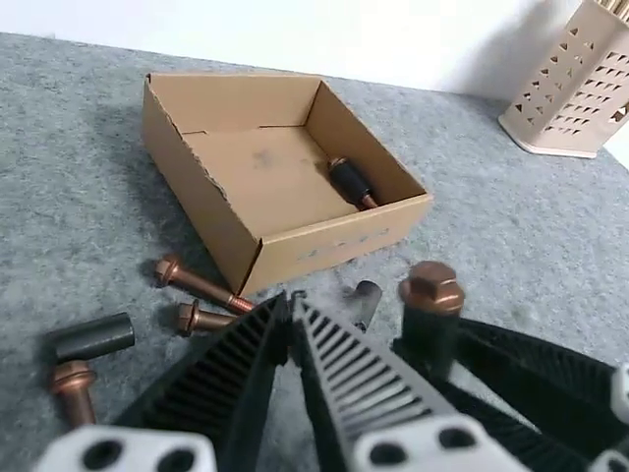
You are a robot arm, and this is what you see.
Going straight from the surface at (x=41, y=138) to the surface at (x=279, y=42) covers 25 cm.
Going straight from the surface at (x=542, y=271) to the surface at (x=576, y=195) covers 17 cm.
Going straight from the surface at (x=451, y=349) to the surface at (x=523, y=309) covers 23 cm.
